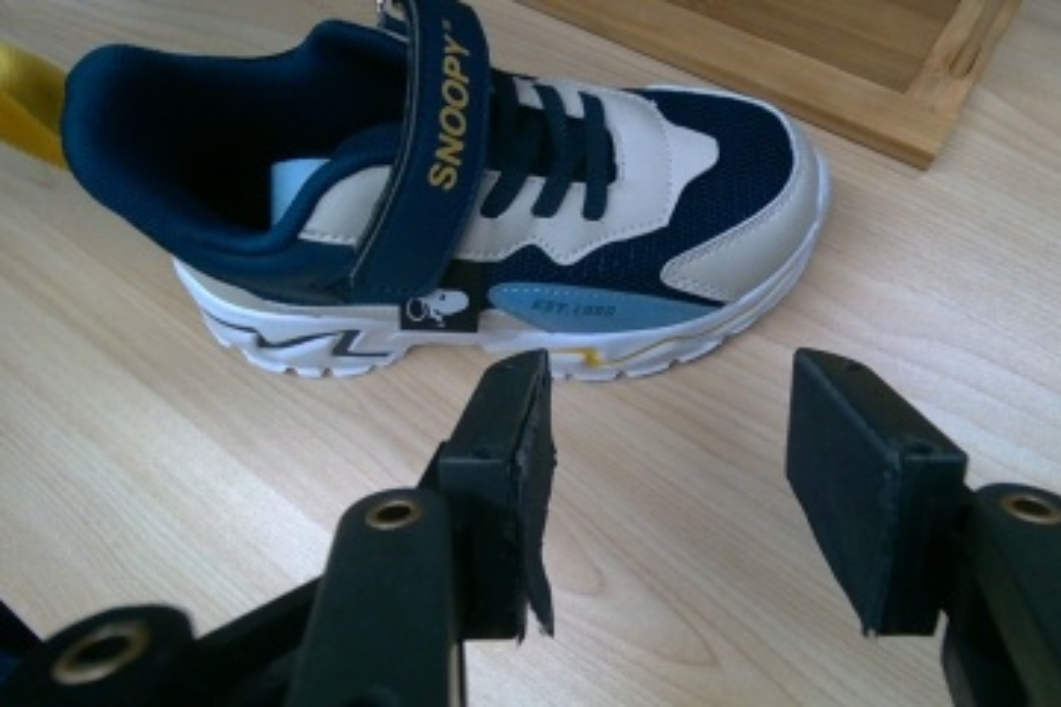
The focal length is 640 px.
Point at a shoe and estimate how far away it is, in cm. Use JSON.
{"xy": [396, 198], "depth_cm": 15.3}
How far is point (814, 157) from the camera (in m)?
0.199
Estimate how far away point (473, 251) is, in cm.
17.3
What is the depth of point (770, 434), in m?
0.211
